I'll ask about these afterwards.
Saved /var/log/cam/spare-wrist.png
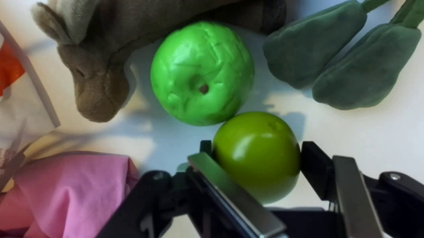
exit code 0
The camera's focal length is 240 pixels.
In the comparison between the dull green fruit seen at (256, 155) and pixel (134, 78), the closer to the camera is the dull green fruit seen at (256, 155).
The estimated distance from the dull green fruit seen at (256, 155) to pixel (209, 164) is 1.5 in.
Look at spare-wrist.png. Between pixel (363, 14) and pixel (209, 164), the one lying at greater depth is pixel (363, 14).
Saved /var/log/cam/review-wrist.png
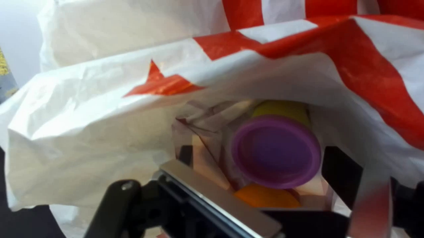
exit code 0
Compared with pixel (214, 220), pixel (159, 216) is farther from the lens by 1.1 in.
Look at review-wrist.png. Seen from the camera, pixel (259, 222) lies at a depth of 2.9 in.
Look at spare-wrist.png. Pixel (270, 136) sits 5.8 in from the camera.
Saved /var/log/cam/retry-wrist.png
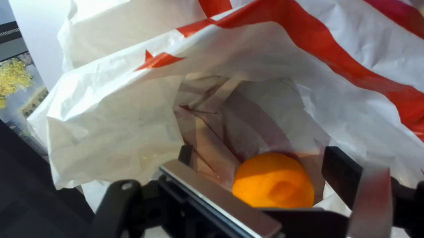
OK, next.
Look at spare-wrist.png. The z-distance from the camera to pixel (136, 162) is 10.0 in.
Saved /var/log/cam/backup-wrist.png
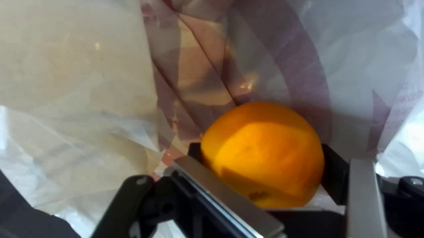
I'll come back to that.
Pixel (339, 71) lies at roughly 5.2 in from the camera.
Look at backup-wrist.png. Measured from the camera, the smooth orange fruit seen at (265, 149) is 4.7 in away.
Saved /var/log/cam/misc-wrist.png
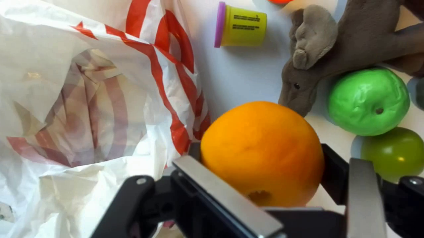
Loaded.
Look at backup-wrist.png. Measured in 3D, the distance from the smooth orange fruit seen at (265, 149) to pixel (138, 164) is 3.6 in.
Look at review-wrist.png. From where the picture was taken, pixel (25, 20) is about 8.8 in away.
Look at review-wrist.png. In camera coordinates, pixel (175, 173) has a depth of 4.3 in.
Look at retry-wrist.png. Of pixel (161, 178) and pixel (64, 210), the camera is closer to pixel (161, 178).
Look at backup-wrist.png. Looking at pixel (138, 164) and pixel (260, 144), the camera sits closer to pixel (260, 144).
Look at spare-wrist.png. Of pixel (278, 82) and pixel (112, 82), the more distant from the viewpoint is pixel (278, 82).
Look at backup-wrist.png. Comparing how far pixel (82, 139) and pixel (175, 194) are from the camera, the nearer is pixel (175, 194).
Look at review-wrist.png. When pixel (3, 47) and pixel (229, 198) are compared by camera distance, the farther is pixel (3, 47).
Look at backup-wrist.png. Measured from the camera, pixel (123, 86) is 5.1 in away.
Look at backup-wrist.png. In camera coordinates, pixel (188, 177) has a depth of 4.3 in.
